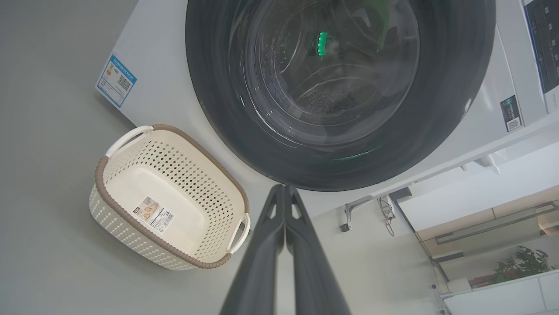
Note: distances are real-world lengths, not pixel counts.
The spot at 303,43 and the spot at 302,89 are 8.2 cm apart.
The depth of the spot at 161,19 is 38.3 cm.
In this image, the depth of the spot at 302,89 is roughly 42.7 cm.
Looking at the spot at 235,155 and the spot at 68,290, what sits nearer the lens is the spot at 68,290.
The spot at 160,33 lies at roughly 39.8 cm from the camera.
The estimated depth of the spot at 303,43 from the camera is 38.9 cm.
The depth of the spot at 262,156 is 46.3 cm.
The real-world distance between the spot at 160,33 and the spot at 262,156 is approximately 30.9 cm.
